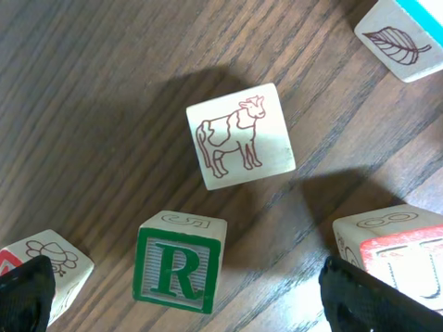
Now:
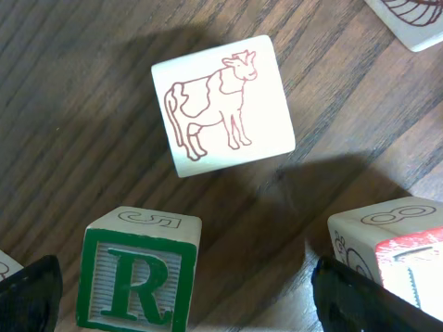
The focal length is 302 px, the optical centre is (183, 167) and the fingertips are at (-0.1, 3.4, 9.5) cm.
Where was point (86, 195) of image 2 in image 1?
[136, 200]
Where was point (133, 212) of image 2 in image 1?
[173, 215]
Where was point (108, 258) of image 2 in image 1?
[155, 249]
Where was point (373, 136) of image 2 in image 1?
[371, 154]
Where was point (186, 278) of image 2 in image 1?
[213, 266]
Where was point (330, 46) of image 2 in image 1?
[332, 80]
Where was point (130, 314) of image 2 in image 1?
[171, 292]
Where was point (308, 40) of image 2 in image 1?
[313, 75]
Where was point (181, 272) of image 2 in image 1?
[210, 261]
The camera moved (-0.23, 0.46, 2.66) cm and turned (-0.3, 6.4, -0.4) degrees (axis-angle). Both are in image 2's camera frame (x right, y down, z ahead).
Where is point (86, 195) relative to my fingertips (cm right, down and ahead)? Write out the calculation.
Same point in image 1: (136, 200)
Lens distortion: small, but the parallax is too slight for a reliable depth
Depth by eye ≈ 10.9 cm
Right of the camera = (x - centre x) * depth / focal length = (86 - 183) * 10.9 / 302 = -3.5 cm
Down from the camera = (y - centre y) * depth / focal length = (195 - 167) * 10.9 / 302 = 1.0 cm
From the fingertips = (right, down, depth) - fingertips = (-3.5, 1.0, 10.9) - (-0.1, 3.4, 9.5) = (-3.4, -2.4, 1.4) cm
Between the fingers? no
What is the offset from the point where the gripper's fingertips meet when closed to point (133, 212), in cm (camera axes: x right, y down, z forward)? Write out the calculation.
Same point in image 1: (173, 215)
Lens distortion: small
Without the rotation = (173, 215) rotated by (0.3, -6.4, 0.4) degrees = (139, 214)
Shift in x = 139 - 133 = 6 px, too small to triangulate
Depth by eye ≈ 9.8 cm
Right of the camera = (x - centre x) * depth / focal length = (133 - 183) * 9.8 / 302 = -1.6 cm
Down from the camera = (y - centre y) * depth / focal length = (212 - 167) * 9.8 / 302 = 1.5 cm
From the fingertips = (right, down, depth) - fingertips = (-1.6, 1.5, 9.8) - (-0.1, 3.4, 9.5) = (-1.5, -1.9, 0.3) cm
Between the fingers? maybe
